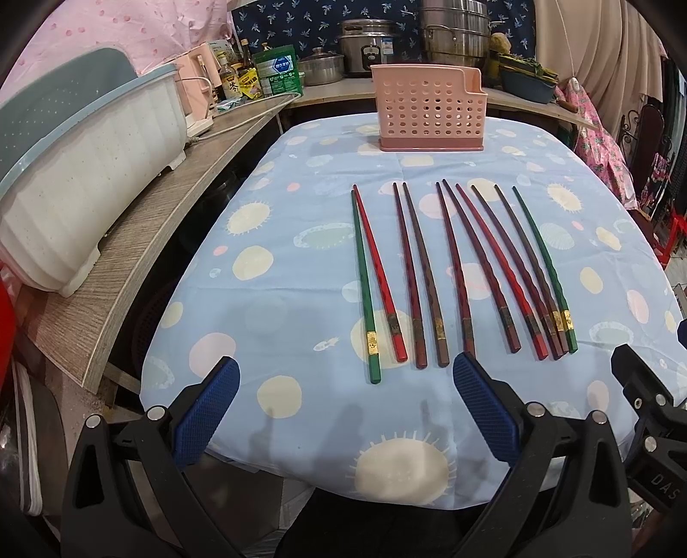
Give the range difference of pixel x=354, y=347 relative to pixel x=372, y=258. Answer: -5.5 centimetres
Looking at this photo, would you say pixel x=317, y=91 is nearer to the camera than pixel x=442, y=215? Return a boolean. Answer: false
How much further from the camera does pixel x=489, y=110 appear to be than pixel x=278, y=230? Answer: 32.2 centimetres
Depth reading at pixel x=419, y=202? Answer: 30.0 centimetres
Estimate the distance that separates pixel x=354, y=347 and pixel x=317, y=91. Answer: 84.9 centimetres
